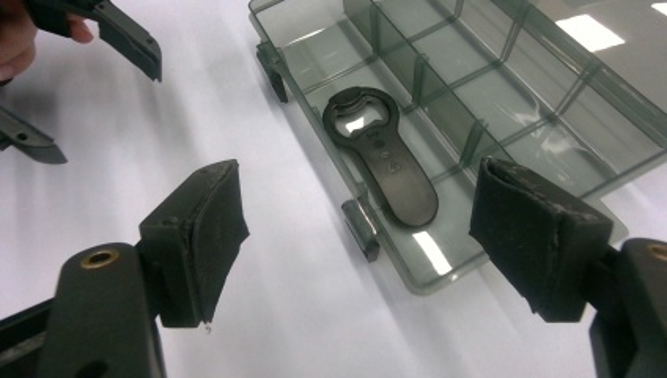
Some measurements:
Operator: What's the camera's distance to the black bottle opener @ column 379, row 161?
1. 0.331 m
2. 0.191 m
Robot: 2.
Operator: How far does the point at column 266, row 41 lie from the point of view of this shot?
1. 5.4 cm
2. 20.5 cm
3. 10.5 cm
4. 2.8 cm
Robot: 2.
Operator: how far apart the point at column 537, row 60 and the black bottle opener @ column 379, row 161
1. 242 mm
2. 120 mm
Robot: 2.
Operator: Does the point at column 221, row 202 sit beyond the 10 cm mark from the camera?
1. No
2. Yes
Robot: 1.
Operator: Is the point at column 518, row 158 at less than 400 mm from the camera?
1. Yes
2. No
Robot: 1.
